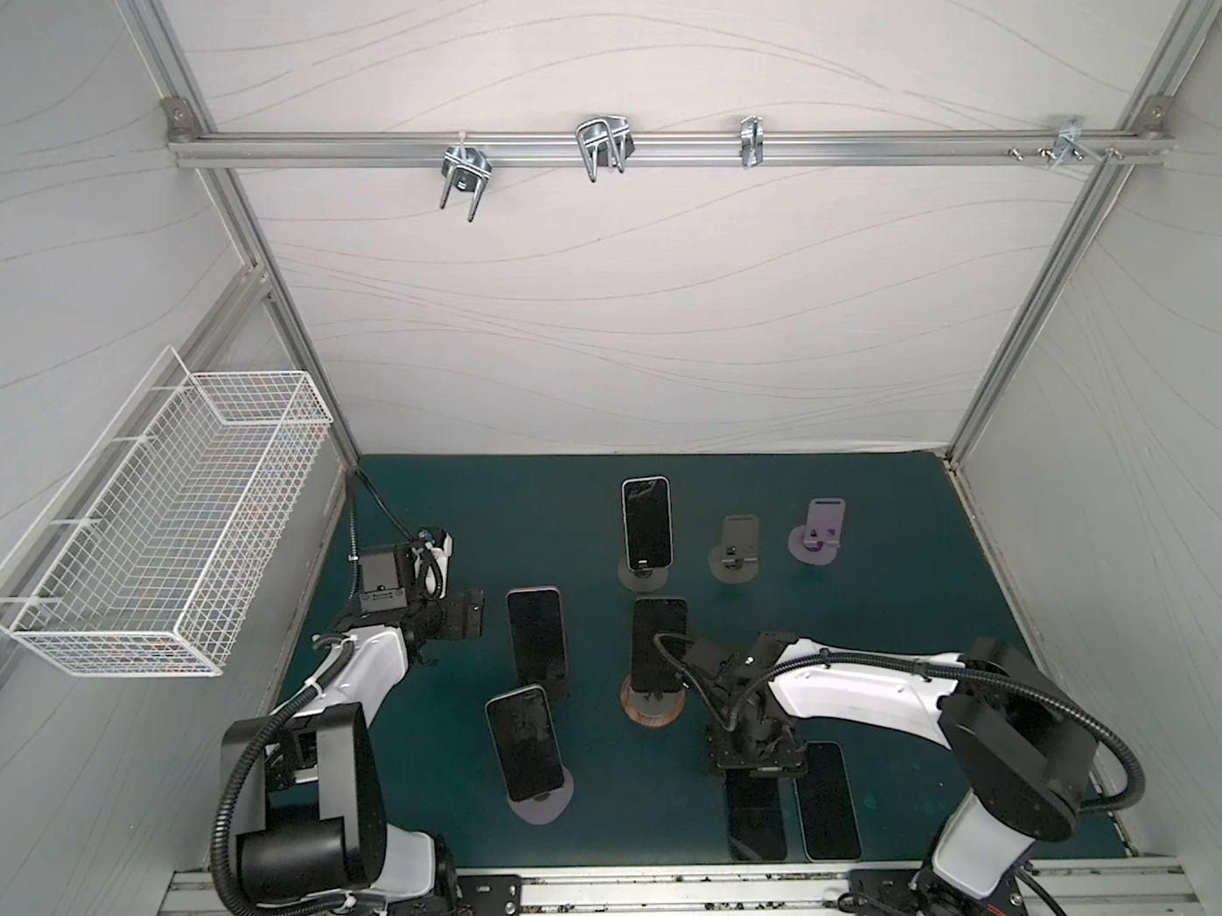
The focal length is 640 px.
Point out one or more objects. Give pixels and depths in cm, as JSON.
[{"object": "phone from grey stand", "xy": [821, 781], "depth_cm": 83.8}, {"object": "pink phone on black stand", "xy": [540, 654], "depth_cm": 86.9}, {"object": "phone on wooden stand", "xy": [659, 632], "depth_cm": 79.6}, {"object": "small metal bracket", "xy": [753, 146], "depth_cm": 80.3}, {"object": "phone on white stand", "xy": [649, 538], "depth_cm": 101.1}, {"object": "metal bracket with bolts", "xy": [1069, 135], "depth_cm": 78.7}]
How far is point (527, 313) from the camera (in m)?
1.039
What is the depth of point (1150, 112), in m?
0.798
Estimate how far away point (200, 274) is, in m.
0.856
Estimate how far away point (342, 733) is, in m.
0.452
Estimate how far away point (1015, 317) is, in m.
1.057
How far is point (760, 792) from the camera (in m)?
0.845
